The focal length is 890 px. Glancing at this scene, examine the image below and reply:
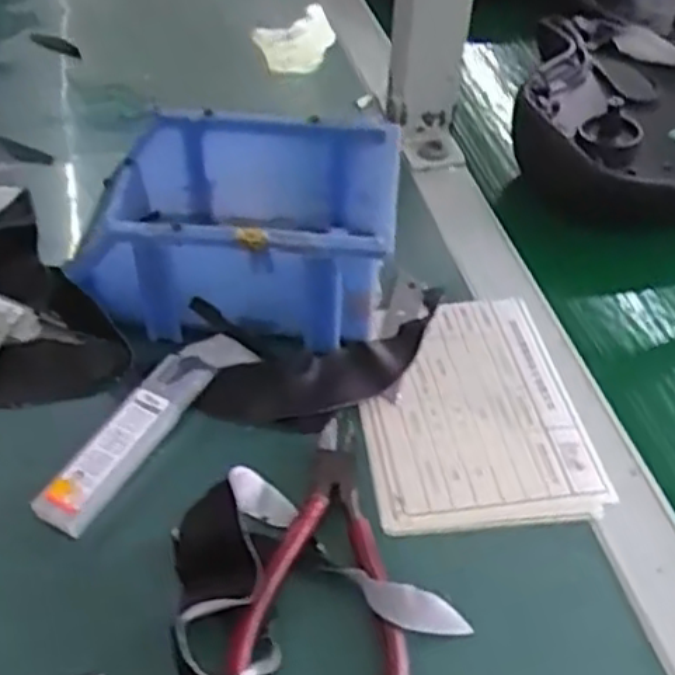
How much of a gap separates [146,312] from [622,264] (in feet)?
1.216

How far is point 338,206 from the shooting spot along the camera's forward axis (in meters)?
0.562

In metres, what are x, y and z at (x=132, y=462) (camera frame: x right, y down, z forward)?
(-0.099, 0.060, 0.423)

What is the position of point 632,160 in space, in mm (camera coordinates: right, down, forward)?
(194, -117, 596)

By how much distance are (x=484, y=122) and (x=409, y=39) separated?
129mm

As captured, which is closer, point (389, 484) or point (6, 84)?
point (389, 484)

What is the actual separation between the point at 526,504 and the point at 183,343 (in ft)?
0.664

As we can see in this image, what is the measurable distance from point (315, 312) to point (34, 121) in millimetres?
409

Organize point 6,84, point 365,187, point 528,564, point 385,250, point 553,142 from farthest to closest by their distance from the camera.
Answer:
point 6,84, point 553,142, point 365,187, point 385,250, point 528,564

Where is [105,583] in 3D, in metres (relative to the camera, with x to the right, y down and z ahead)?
(-0.105, 0.111, 0.394)

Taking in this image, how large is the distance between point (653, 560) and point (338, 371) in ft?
0.576

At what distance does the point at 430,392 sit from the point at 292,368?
0.243 feet

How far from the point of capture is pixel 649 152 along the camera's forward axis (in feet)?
1.992

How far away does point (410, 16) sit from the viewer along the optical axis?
60.4 cm

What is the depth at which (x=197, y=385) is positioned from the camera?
450mm

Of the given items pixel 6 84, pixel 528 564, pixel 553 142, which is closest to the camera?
pixel 528 564

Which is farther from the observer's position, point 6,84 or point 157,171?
point 6,84

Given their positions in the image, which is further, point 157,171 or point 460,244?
point 460,244

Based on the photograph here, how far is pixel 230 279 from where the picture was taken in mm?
459

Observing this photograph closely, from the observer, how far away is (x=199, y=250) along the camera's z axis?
0.444m

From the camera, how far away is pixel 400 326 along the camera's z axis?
508 millimetres

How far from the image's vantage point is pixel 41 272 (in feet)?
1.739

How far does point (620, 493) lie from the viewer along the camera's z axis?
428 mm
